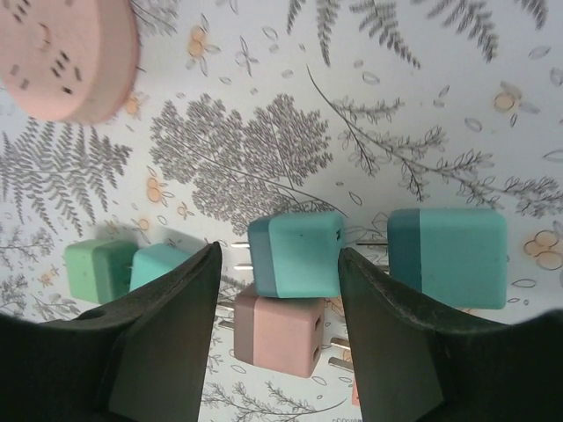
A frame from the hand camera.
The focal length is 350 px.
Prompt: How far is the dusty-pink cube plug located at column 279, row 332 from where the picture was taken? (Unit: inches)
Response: Around 7.1 in.

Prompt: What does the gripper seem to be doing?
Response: It seems to be picking up or placing one of the small blocks with metal prongs.

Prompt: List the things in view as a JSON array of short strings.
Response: ["black gripper fingers", "teal blocks with metal prongs", "green block", "pink block with metal prongs", "round pink object with holes", "surface with a leaf and flower print"]

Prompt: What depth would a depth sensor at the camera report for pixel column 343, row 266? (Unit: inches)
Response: The camera is 5.4 in from pixel column 343, row 266.

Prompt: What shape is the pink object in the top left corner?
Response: It is round, like a thick disc.

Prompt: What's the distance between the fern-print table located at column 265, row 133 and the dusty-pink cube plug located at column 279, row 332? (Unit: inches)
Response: Close to 4.3 in.

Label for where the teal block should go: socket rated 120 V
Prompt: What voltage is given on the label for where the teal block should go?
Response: 120 V

